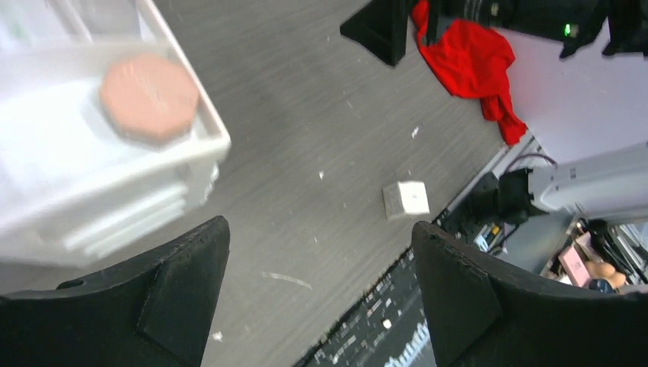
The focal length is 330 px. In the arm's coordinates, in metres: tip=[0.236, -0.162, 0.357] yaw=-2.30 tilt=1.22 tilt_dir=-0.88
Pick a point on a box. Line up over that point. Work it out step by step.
Box: at (406, 196)
Going straight down, the gripper lands at: (224, 271)
Error right in the image ≈ 0.274 m
Error up in the image ≈ 0.124 m
Image right, in the arm's axes = (cos(yaw), sin(yaw)) = (cos(-2.30), sin(-2.30)) = (-0.666, -0.746)
Image up, in the arm's axes = (-sin(yaw), cos(yaw)) = (0.746, -0.666)
Move = error right × image right + error up × image up = 0.274 × (-0.666, -0.746) + 0.124 × (0.746, -0.666) = (-0.090, -0.287) m
Goal = tip + move = (0.236, -0.162) + (-0.090, -0.287) = (0.146, -0.449) m
Length of the move = √((-0.090)² + (-0.287)²) = 0.301 m
Already lined up (within 0.02 m)? 0.301 ≥ 0.02, so no
